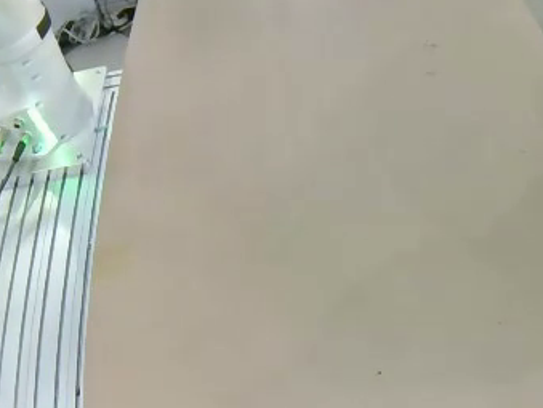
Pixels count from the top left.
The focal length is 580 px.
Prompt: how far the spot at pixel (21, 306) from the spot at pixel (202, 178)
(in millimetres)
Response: 333 mm

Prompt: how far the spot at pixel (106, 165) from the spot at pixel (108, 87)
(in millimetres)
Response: 375 mm

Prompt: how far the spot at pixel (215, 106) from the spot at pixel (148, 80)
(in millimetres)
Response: 123 mm

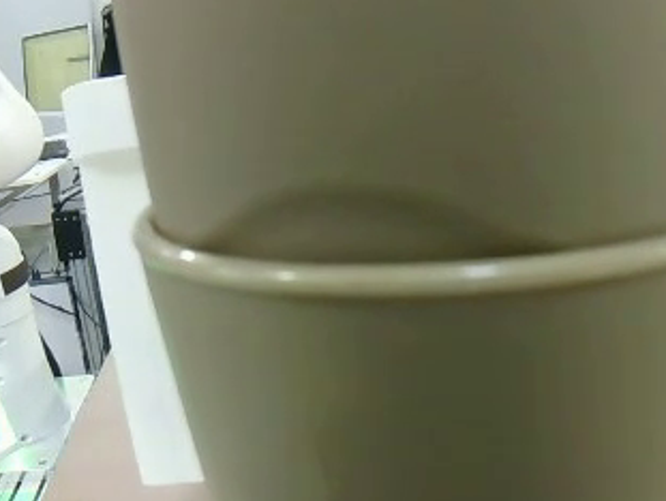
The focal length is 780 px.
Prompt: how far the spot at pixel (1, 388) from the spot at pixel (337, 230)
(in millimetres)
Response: 877 mm

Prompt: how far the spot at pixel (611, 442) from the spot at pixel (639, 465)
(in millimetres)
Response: 6 mm

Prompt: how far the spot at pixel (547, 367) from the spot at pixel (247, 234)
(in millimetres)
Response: 27 mm

